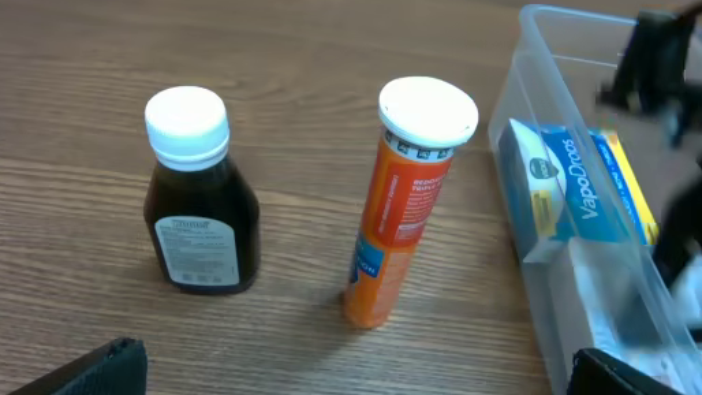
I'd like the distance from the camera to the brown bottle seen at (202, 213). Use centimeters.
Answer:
19.0 centimeters
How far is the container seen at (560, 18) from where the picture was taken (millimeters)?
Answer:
311 millimeters
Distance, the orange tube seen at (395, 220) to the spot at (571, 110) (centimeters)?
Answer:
13.0 centimeters
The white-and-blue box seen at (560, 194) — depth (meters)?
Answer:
0.263 meters
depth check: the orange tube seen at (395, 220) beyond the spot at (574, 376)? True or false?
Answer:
true
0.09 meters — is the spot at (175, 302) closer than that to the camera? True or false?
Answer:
false
